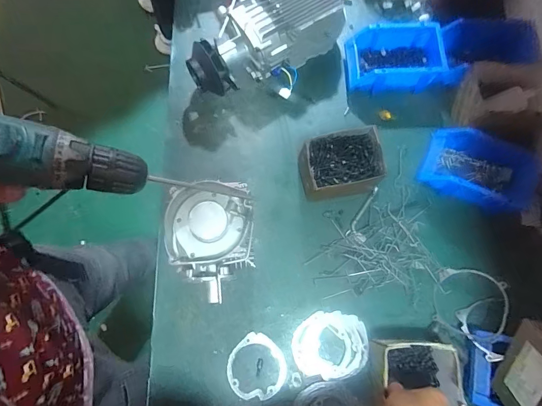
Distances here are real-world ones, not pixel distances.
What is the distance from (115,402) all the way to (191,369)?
12.8cm

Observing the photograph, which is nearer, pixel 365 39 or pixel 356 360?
pixel 356 360

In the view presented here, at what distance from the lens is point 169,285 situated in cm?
64.7

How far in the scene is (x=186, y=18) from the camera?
79.6cm

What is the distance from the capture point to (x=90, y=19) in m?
1.788

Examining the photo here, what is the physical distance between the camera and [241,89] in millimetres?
760

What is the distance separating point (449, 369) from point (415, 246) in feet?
0.686

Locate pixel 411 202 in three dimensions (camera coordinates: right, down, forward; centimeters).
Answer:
(27.2, 0.0, 68.7)

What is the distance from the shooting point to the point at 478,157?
0.688 meters

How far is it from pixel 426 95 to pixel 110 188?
647 mm

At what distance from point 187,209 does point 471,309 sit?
0.525m

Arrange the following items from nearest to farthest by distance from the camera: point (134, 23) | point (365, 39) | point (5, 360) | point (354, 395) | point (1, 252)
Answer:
point (5, 360) → point (1, 252) → point (354, 395) → point (365, 39) → point (134, 23)

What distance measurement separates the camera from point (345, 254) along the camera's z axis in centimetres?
65.9

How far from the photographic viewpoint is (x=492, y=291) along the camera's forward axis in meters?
0.624

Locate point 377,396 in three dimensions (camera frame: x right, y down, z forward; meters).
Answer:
(0.178, 0.324, 0.592)

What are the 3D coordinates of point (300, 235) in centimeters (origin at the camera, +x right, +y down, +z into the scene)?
(5.6, 6.2, 67.4)

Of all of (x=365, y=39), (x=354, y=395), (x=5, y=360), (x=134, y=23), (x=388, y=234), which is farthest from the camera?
(x=134, y=23)

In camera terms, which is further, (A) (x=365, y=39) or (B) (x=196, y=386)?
(A) (x=365, y=39)

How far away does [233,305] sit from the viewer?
0.646m

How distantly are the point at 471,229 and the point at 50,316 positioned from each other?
674mm

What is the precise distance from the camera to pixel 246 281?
2.152 feet

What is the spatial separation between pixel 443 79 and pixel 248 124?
401 millimetres

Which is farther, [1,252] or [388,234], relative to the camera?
[388,234]
